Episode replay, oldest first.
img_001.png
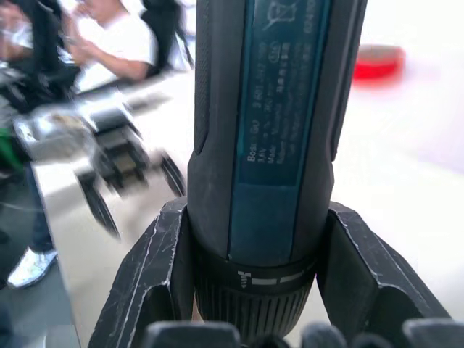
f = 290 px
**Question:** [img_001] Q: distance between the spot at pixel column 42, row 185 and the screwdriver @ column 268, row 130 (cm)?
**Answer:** 45.4

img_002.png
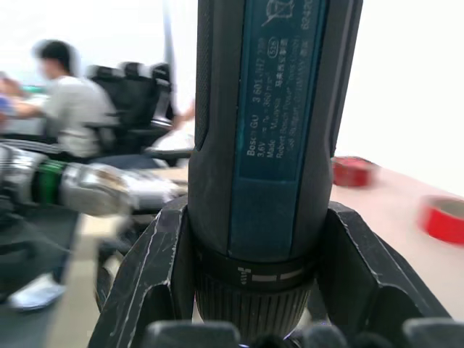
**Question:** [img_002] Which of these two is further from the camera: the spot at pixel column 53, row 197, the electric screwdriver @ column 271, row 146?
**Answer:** spot at pixel column 53, row 197

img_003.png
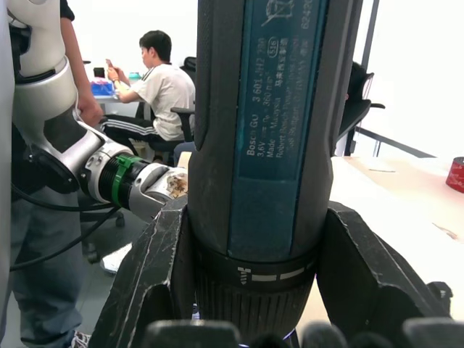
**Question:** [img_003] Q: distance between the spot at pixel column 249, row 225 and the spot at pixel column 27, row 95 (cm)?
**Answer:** 27.6

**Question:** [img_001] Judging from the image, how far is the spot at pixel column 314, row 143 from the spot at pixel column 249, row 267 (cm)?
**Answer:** 3.2

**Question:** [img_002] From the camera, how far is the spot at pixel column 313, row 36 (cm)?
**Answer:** 5.6

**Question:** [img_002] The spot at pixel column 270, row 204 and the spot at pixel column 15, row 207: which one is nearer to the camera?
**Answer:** spot at pixel column 270, row 204

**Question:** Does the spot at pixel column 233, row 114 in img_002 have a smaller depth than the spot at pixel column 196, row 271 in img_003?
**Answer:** yes

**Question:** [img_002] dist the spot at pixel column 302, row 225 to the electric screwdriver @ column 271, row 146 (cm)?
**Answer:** 2.1

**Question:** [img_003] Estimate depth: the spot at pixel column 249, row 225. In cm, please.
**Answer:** 6.6

